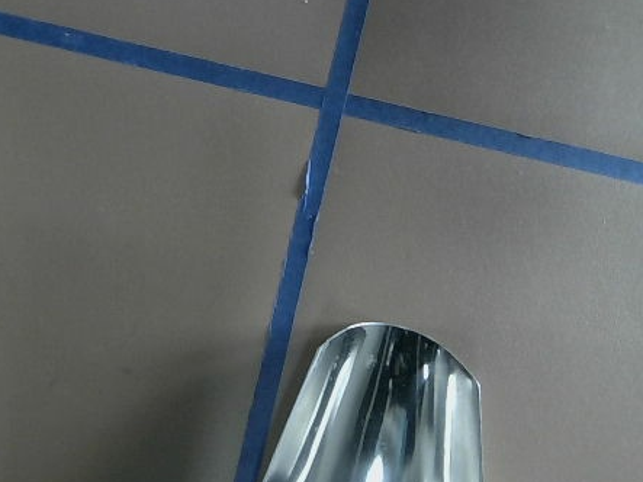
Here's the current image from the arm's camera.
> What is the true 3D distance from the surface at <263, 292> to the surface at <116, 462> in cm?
9.9
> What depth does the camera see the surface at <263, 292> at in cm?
30.4
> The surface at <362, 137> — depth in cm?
30.4
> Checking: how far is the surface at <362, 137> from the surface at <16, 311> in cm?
17.3
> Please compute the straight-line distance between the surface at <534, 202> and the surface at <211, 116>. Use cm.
15.3
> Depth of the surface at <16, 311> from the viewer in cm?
30.0
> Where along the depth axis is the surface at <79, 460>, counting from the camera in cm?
30.2
